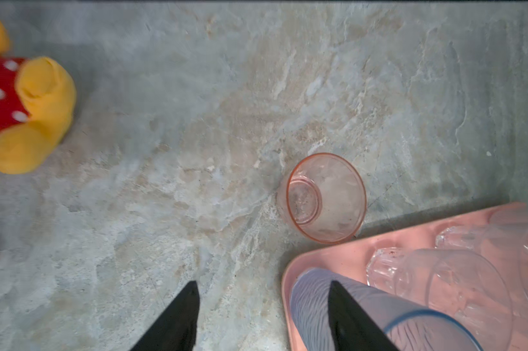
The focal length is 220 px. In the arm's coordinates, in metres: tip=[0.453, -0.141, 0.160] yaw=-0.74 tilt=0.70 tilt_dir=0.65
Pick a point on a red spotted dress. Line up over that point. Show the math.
Red spotted dress: at (8, 101)
Spot straight below the gripper: (239, 247)
Gap right in the picture ≈ -0.196 m
Gap up in the picture ≈ 0.118 m
Picture right, in the arm's axes = (cos(yaw), sin(yaw)) = (cos(-0.74), sin(-0.74)) = (0.738, -0.674)
Picture up, in the arm's axes = (-sin(yaw), cos(yaw)) = (0.674, 0.738)
Move = gap right * picture right + gap up * picture up = -0.196 * (0.738, -0.674) + 0.118 * (0.674, 0.738) = (-0.065, 0.219) m
Target = tip + move = (0.453, -0.141) + (-0.065, 0.219) = (0.388, 0.078) m
Distance to move = sqrt((-0.065)^2 + 0.219^2) = 0.228 m
Lined up before moving (within 0.02 m)? 0.228 >= 0.02, so no
